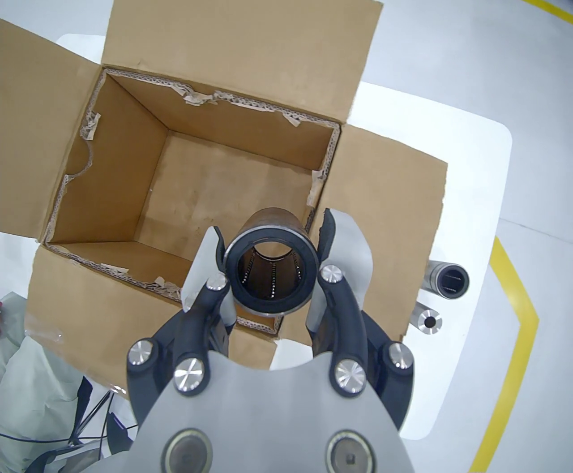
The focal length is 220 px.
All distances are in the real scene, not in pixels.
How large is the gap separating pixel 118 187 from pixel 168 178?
0.276 feet

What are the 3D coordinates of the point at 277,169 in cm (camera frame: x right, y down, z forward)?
(-0.2, -10.1, 37.4)

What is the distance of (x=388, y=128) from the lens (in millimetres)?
374

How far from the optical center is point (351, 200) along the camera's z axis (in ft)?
0.70

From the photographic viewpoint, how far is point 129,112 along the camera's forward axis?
0.976ft

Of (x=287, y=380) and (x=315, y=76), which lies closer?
(x=287, y=380)

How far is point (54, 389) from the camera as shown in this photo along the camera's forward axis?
17.83 inches

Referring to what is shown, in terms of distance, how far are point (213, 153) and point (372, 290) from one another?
337mm

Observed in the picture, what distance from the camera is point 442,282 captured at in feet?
0.99

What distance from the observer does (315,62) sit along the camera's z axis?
20.7 centimetres

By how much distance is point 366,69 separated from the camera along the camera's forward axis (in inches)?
40.07

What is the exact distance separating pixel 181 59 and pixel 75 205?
22.5cm

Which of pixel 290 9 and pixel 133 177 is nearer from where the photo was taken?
pixel 290 9

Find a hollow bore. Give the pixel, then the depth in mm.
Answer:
(271, 273), 132 mm

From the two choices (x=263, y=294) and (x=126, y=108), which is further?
(x=126, y=108)

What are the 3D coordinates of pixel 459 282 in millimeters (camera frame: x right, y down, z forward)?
(265, 80, 294)

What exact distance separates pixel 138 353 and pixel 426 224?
24.8 centimetres

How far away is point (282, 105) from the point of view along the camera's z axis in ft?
0.73
